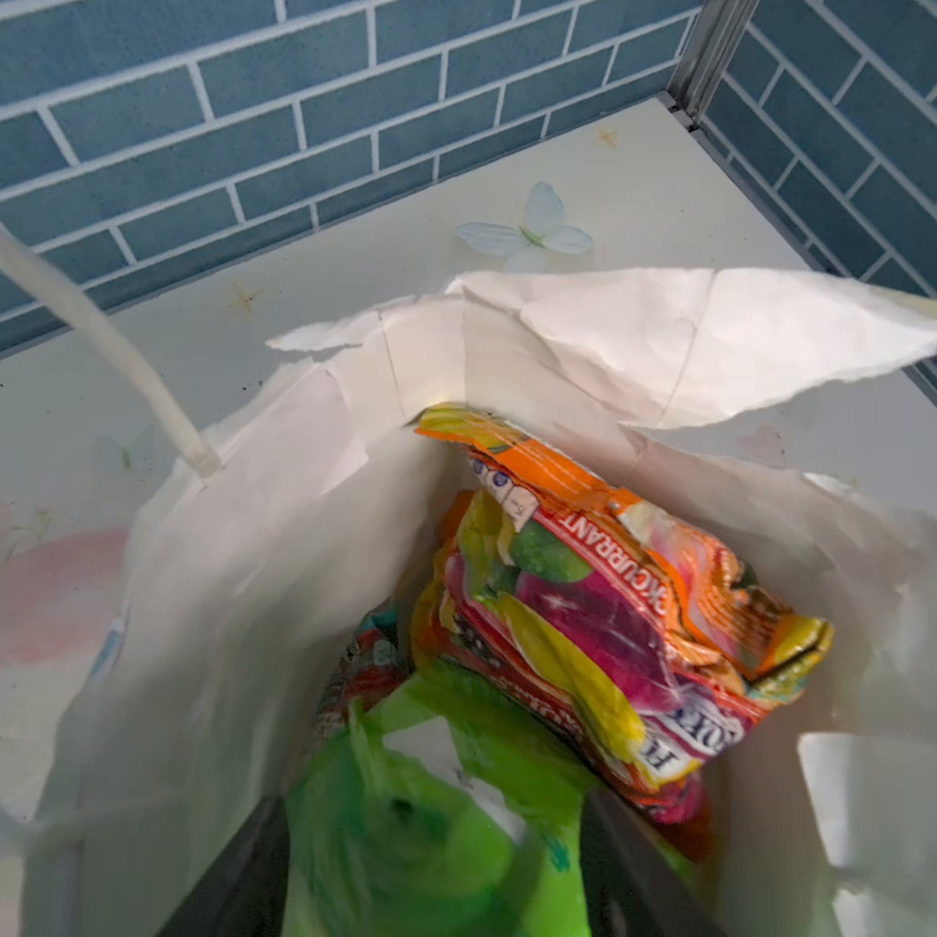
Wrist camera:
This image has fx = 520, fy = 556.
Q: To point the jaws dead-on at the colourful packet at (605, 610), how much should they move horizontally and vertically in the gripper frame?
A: Right 0.042 meters, up 0.008 meters
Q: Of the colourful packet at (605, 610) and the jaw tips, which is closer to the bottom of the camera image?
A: The jaw tips
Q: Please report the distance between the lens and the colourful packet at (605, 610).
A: 0.128 meters
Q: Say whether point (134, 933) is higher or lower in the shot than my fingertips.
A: Lower
